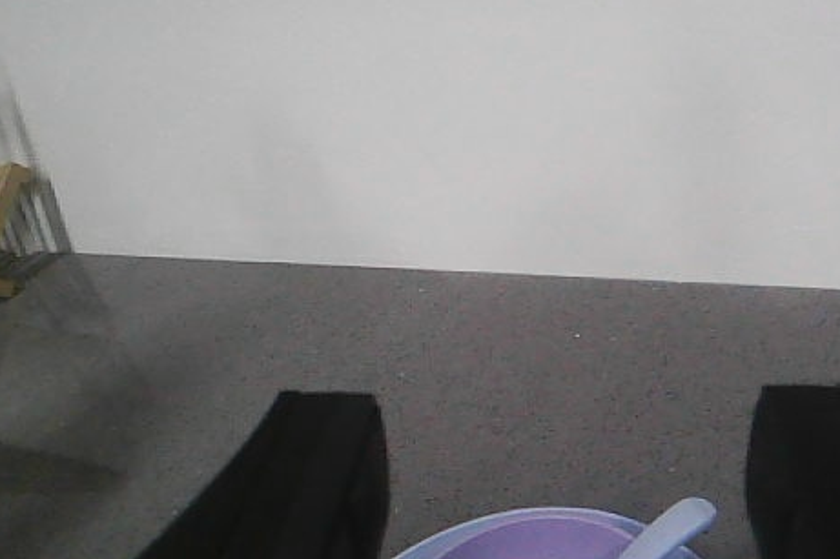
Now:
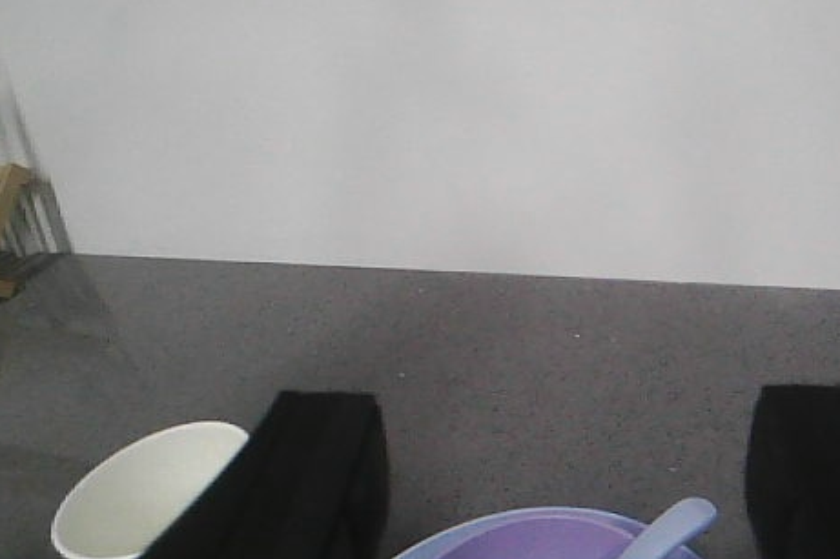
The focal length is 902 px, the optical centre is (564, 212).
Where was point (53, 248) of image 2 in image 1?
[53, 247]
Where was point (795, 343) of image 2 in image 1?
[795, 343]
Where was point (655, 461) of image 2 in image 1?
[654, 461]
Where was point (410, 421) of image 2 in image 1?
[410, 421]
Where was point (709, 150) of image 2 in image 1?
[709, 149]
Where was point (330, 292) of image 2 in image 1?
[330, 291]
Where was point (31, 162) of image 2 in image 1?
[31, 162]
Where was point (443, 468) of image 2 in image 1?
[443, 468]
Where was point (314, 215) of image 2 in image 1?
[314, 215]
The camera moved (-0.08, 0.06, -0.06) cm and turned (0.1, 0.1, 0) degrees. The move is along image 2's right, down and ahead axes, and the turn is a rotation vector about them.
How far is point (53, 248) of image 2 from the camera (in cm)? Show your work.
Match in image 1: (53, 247)
Lens distortion: small
Corrected for the turn = (53, 247) rotated by (-0.1, -0.1, 0) degrees = (51, 249)
Parallax in x = 51 − 53 = -2 px, too small to triangulate
Depth ≈ 108.4 cm
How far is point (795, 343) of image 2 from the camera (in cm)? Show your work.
Match in image 1: (795, 343)
Lens distortion: small
Corrected for the turn = (795, 343) rotated by (-0.1, -0.1, 0) degrees = (793, 345)
Parallax in x = 793 − 795 = -2 px, too small to triangulate
Depth ≈ 65.0 cm
